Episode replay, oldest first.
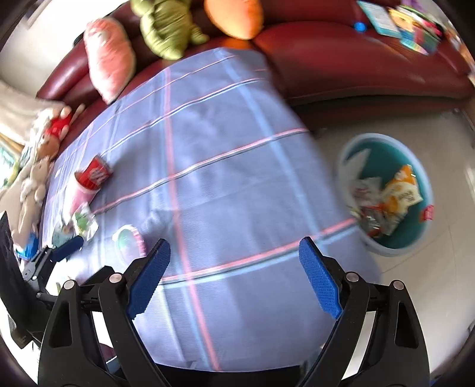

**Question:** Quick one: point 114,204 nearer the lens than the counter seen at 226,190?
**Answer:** no

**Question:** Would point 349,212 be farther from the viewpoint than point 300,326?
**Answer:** yes

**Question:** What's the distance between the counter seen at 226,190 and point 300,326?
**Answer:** The estimated distance from point 300,326 to the counter seen at 226,190 is 7.6 inches.

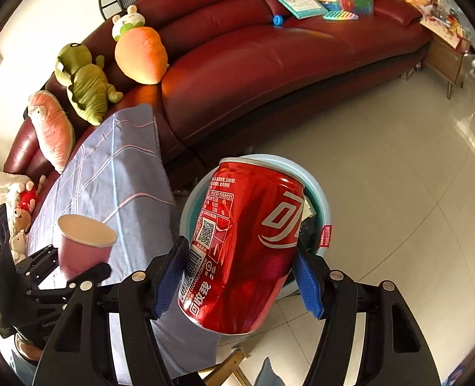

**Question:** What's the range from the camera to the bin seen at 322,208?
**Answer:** Along the camera's viewing axis, the bin seen at 322,208 is 9.8 inches out.

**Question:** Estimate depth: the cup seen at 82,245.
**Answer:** From the look of it, the cup seen at 82,245 is 4.9 inches from the camera.

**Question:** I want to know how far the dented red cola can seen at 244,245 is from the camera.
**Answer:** From the viewpoint of this photo, the dented red cola can seen at 244,245 is 3.3 inches away.

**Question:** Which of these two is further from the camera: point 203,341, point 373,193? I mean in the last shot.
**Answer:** Of point 203,341 and point 373,193, the camera is farther from point 373,193.

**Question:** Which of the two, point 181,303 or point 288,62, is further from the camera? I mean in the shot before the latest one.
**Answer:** From the camera's viewpoint, the farther of point 181,303 and point 288,62 is point 288,62.

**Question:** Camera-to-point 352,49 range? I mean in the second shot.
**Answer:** In camera coordinates, point 352,49 has a depth of 18.5 inches.

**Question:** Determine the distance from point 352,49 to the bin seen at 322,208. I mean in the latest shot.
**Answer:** Straight-line distance, point 352,49 to the bin seen at 322,208: 27.2 inches.

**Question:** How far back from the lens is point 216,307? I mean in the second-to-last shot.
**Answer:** The camera is separated from point 216,307 by 7.2 inches.

